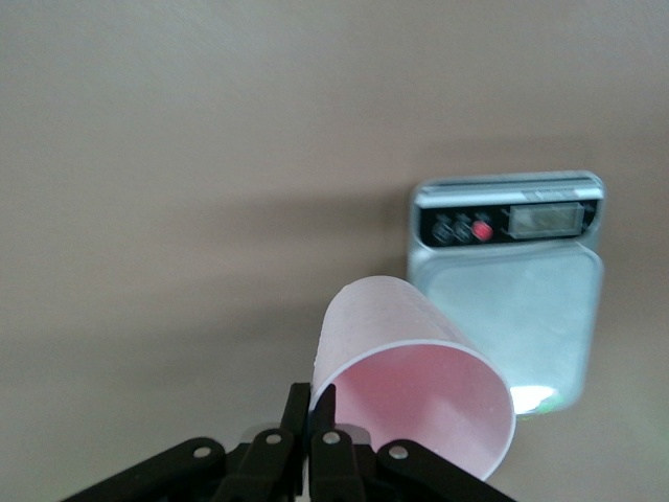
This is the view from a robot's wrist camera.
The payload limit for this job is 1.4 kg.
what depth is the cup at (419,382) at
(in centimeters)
20.6 centimeters

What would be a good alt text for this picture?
A black gripper holds a pale pink cup near a silver digital scale.

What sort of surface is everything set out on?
A plain beige surface

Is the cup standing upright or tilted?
Tilted

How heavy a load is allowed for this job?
1.4 kg

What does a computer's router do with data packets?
Forwards them between networks

